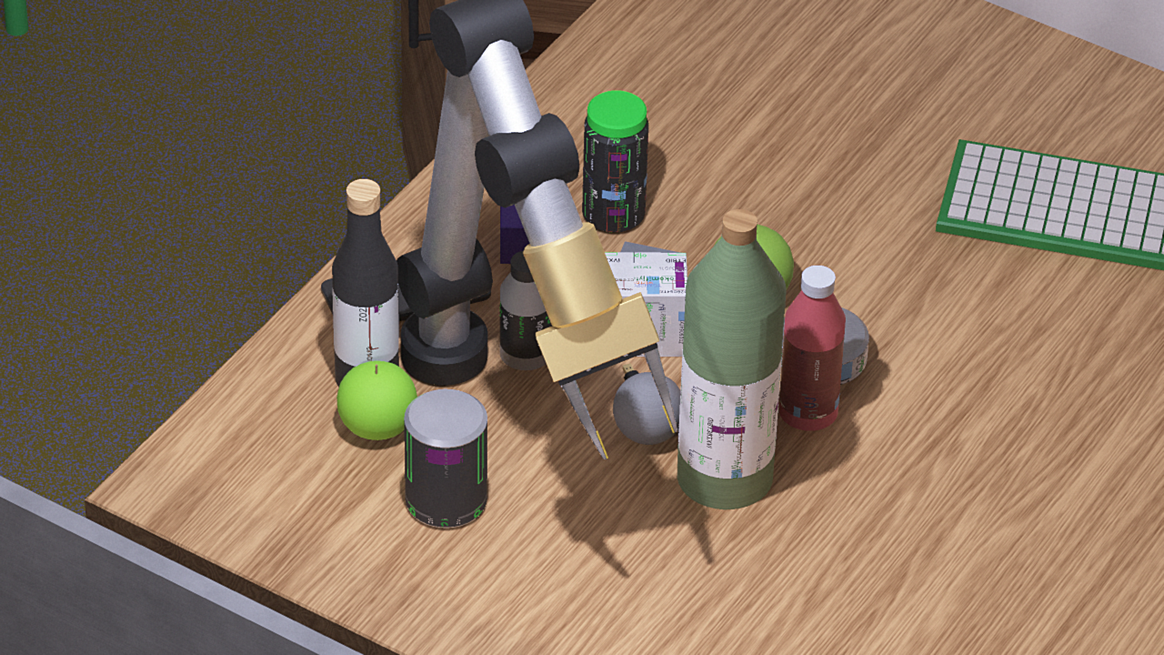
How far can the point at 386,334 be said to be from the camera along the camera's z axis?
155.56 inches

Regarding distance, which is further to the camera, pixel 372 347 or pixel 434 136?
pixel 434 136

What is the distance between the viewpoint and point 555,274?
3.664 m

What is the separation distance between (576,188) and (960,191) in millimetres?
375

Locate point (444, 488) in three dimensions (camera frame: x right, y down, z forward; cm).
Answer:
(-12.3, 14.4, 383.8)

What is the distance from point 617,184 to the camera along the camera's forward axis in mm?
4123

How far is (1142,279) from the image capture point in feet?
13.579

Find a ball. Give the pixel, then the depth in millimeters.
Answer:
(645, 409), 3914 millimeters

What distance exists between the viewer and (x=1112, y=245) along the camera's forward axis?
4153 millimetres

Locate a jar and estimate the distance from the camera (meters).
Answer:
(615,161), 4.104 meters

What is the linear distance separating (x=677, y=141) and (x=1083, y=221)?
41.3 cm

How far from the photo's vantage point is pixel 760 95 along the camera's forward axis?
14.202 feet

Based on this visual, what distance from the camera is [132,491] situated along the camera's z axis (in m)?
3.903

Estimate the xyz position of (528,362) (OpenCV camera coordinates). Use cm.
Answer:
(-5.0, 3.3, 402.3)

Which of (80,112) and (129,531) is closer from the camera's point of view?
(129,531)

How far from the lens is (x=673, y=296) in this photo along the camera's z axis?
13.102 ft

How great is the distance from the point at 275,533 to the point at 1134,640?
77.1cm

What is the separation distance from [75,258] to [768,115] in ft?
3.588
